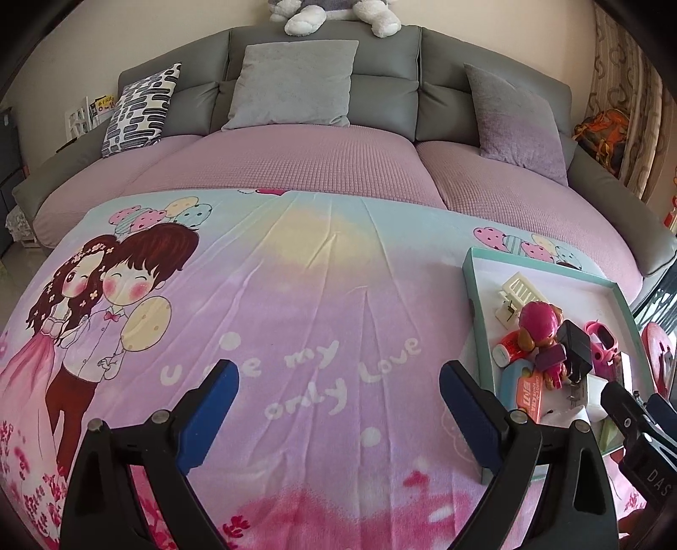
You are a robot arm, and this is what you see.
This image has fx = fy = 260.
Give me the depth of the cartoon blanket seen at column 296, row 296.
23.6 centimetres.
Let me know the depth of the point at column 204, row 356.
Somewhere near 19.0 centimetres.
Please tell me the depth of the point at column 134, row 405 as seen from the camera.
I'd say 14.9 centimetres.
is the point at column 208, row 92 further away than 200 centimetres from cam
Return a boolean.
false
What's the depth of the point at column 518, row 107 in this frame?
That's 54.3 centimetres.
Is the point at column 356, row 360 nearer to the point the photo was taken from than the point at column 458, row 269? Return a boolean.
true
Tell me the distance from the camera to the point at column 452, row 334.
I'd say 21.3 centimetres.
